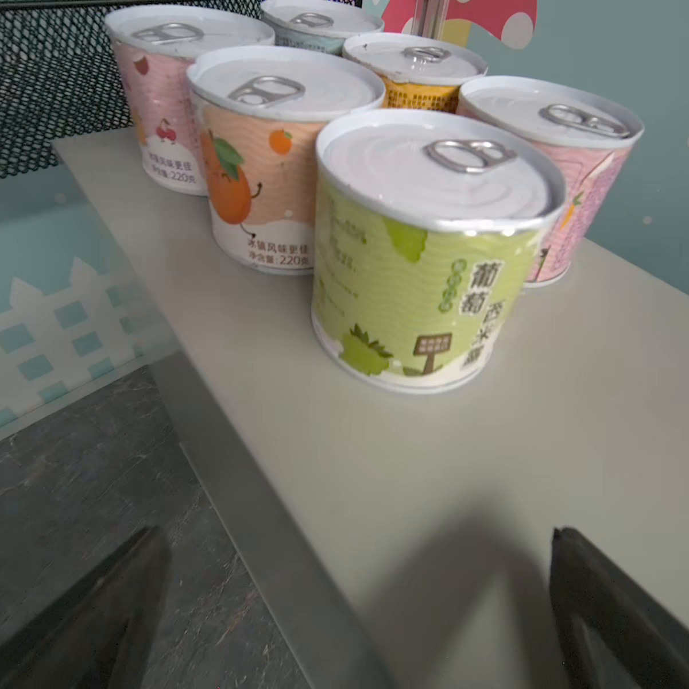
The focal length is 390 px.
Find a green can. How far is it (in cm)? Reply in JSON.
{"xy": [424, 256], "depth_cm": 9.7}
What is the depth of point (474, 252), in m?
0.10
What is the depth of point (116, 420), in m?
0.49
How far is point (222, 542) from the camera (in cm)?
41.4
